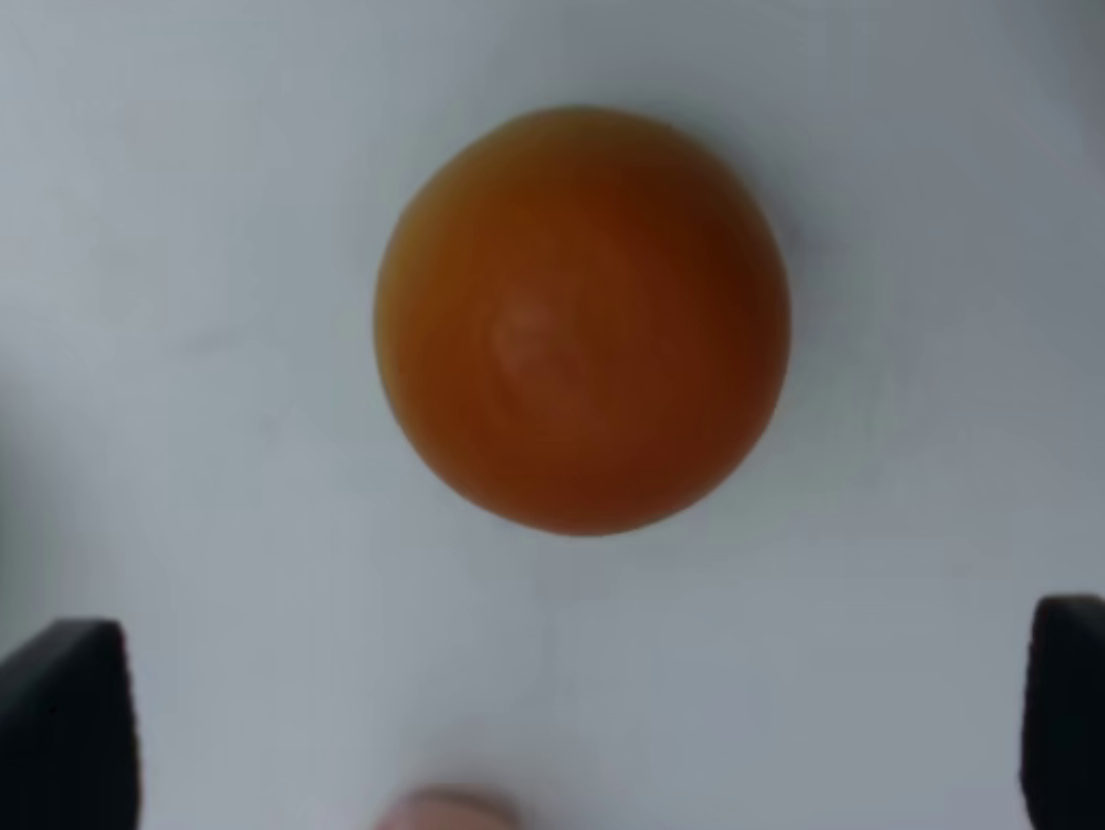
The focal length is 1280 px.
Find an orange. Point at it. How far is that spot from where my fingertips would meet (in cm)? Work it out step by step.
Where the fingertips would meet: at (582, 677), depth: about 12.0 cm
Orange: at (585, 316), depth: about 17.9 cm
Ahead = object depth - fingertip depth = 17.9 - 12.0 = 5.9 cm
Right of the fingertips: about 0.3 cm
Down from the fingertips: about -3.5 cm
Total distance = sqrt(ahead^2 + right^2 + down^2) = sqrt(5.9^2 + 0.3^2 + (-3.5)^2) = 6.9 cm
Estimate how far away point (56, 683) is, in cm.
10.4
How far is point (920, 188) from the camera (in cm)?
22.5
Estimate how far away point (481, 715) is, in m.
0.242
